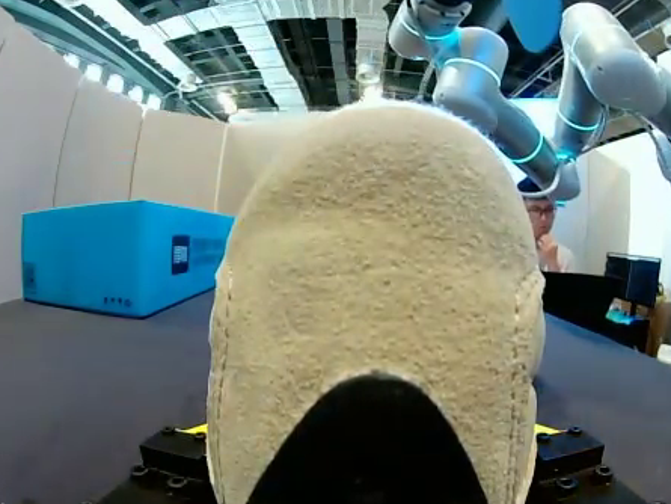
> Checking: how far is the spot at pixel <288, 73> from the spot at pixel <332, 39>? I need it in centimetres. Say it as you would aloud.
one hundred sixteen centimetres
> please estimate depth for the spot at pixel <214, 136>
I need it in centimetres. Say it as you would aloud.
two hundred sixty centimetres
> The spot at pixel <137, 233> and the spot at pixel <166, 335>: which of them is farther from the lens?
the spot at pixel <137, 233>
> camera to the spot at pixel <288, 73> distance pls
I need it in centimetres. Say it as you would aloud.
five hundred seventy-four centimetres
